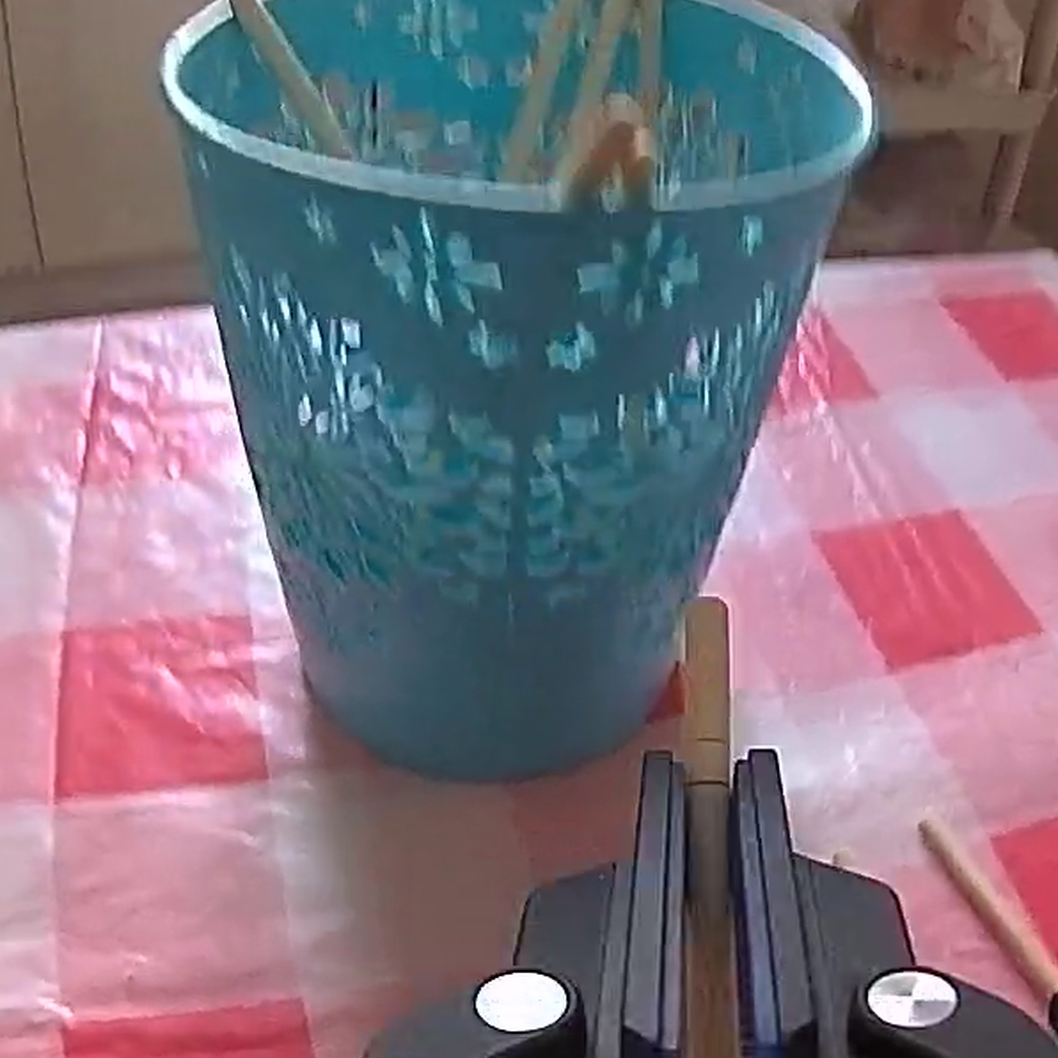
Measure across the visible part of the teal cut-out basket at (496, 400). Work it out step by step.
True span ≈ 10.6 cm
Edges: (238, 412), (808, 286)
Apparent span = √((808 - 238)² + (412 - 286)²) = 584 px
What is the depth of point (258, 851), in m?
0.228
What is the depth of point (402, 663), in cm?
22.2
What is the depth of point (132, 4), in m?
0.860
